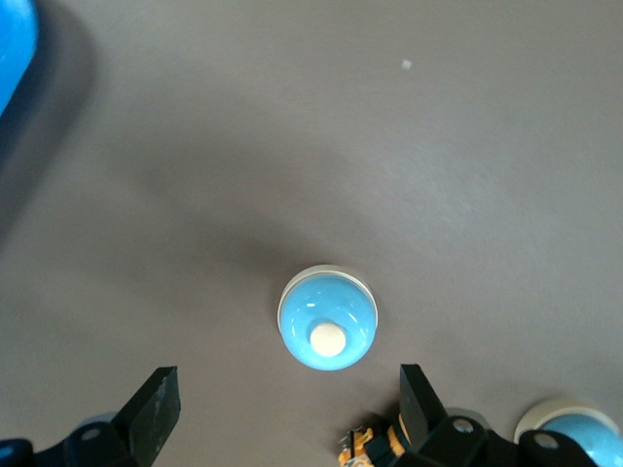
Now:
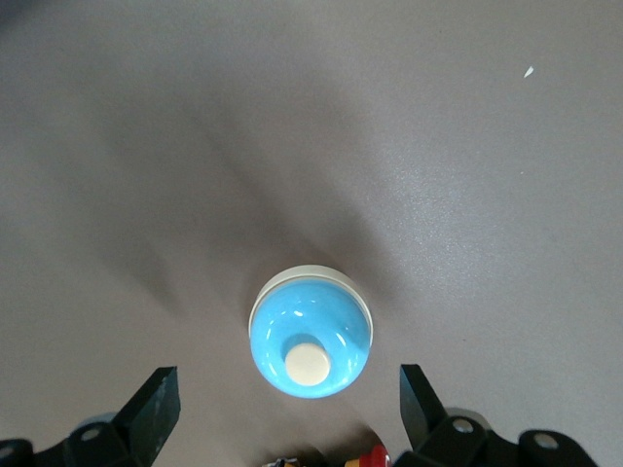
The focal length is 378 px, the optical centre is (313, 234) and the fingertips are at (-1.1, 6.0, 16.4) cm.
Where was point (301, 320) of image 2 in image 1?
[314, 308]
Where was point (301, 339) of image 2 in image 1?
[317, 322]
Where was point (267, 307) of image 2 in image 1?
[287, 309]
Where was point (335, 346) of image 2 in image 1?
[346, 320]
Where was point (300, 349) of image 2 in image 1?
[318, 330]
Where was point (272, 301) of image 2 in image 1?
[289, 302]
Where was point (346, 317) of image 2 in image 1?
[349, 297]
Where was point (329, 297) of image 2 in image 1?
[331, 286]
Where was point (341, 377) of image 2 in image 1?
[359, 341]
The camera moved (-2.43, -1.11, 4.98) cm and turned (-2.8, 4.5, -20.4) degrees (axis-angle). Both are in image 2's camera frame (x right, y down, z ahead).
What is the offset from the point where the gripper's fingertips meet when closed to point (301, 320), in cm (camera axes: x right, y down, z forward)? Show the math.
In image 1: (314, 308)
Lens distortion: small
Without the rotation = (314, 308) rotated by (2.8, -4.5, 20.4) degrees = (262, 280)
Parallax in y = 280 - 320 = -40 px
Pixels from centre = 280 - 234 = 46 px
Depth = (focal length · move down - pixels from centre · move ahead) / parallax = (378 · (-1.11) - 46 · 4.98) / (-40) = (-419.58 - 229.08) / (-40) = -648.66 / (-40) = 16.2 cm
Right of the camera = (x - centre x) · depth / focal length = (301 - 313) · 16.2 / 378 = -0.5 cm
Down from the camera = (y - centre y) · depth / focal length = (320 - 234) · 16.2 / 378 = 3.7 cm
From the fingertips = (right, down, depth) - fingertips = (-0.5, 3.7, 16.2) - (-1.1, 6.0, 16.4) = (0.6, -2.3, -0.2) cm
Between the fingers? no
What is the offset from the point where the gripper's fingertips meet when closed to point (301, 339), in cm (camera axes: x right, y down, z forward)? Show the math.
In image 1: (317, 322)
Lens distortion: small
Without the rotation = (317, 322) rotated by (2.8, -4.5, 20.4) degrees = (260, 294)
Parallax in y = 294 - 339 = -45 px
Pixels from centre = 294 - 234 = 60 px
Depth = (focal length · move down - pixels from centre · move ahead) / parallax = (378 · (-1.11) - 60 · 4.98) / (-45) = (-419.58 - 298.8) / (-45) = -718.38 / (-45) = 16.0 cm
Right of the camera = (x - centre x) · depth / focal length = (301 - 313) · 16.0 / 378 = -0.5 cm
Down from the camera = (y - centre y) · depth / focal length = (339 - 234) · 16.0 / 378 = 4.4 cm
From the fingertips = (right, down, depth) - fingertips = (-0.5, 4.4, 16.0) - (-1.1, 6.0, 16.4) = (0.6, -1.6, -0.4) cm
Between the fingers? maybe
